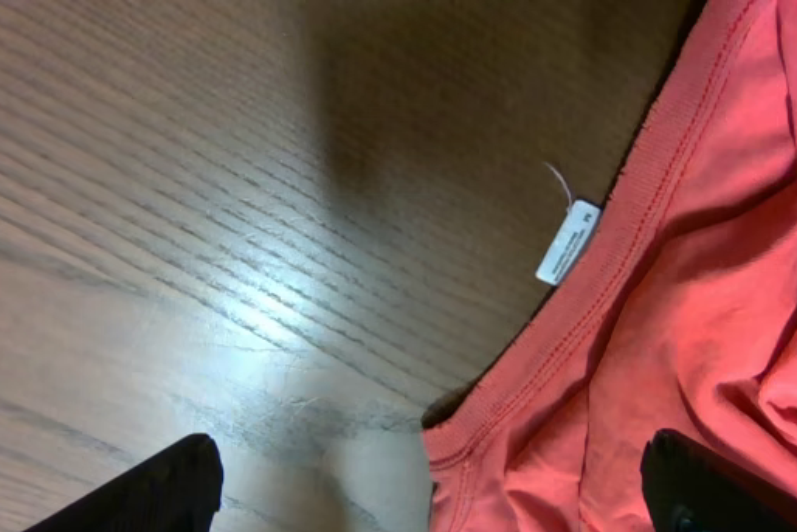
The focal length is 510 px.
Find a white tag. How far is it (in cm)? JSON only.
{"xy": [572, 238], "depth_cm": 18.3}
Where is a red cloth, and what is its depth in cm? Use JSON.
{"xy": [727, 328], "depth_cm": 17.2}
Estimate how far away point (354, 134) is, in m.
0.164
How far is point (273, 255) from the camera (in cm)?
17.5
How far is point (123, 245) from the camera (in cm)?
16.8
